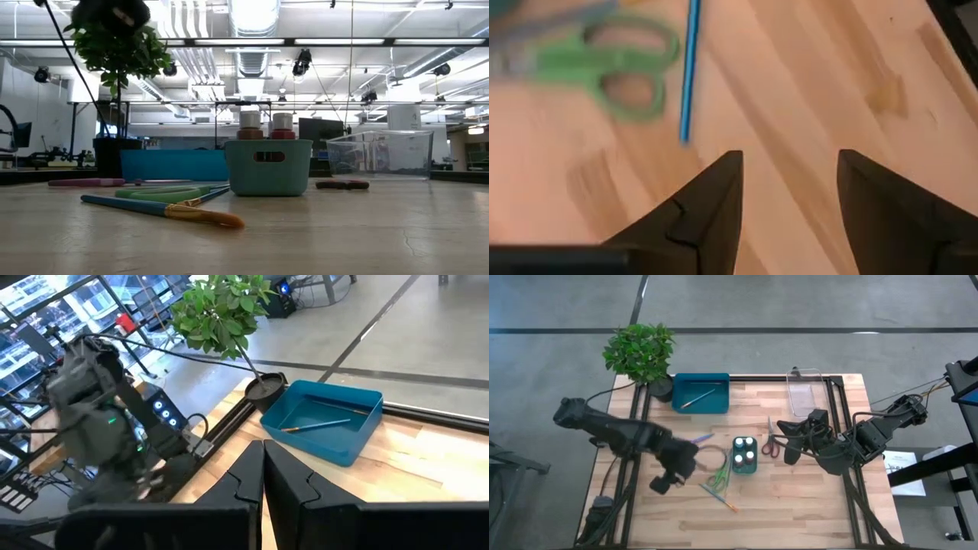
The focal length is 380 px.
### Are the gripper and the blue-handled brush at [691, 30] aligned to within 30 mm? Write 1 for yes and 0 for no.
0

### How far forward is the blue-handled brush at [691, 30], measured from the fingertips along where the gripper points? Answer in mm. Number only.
183

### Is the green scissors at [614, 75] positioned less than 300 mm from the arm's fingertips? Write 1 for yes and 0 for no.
1

